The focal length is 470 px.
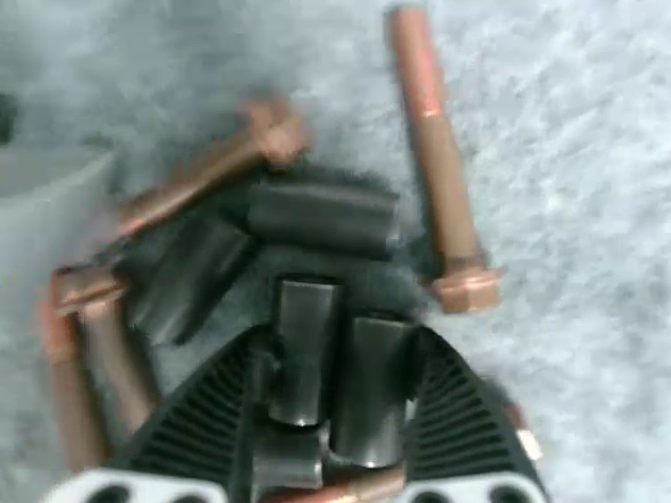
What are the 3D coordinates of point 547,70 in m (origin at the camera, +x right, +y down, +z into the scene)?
(0.050, -0.046, 0.119)

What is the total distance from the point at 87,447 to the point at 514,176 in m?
0.139

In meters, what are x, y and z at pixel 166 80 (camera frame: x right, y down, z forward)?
(-0.048, -0.046, 0.127)

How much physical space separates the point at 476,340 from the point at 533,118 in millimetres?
60

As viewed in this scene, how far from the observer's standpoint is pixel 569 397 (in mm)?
126

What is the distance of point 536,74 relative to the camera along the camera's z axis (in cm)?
12.0

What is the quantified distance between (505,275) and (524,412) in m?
0.037

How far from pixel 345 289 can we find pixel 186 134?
0.060 metres

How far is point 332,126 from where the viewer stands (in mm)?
124

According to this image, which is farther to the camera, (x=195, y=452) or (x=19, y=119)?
(x=19, y=119)

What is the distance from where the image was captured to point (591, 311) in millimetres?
125

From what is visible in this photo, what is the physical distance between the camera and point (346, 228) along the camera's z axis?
117mm

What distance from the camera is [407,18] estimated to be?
12.0 centimetres

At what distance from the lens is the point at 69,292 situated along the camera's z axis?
0.131 metres

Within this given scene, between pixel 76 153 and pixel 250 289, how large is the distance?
60 millimetres

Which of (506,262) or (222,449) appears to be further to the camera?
(506,262)

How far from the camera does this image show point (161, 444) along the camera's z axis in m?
0.085

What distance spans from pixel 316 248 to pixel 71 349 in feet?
0.247

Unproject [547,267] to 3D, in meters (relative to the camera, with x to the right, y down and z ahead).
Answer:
(0.053, 0.004, 0.125)

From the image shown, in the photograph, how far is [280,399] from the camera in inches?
4.56
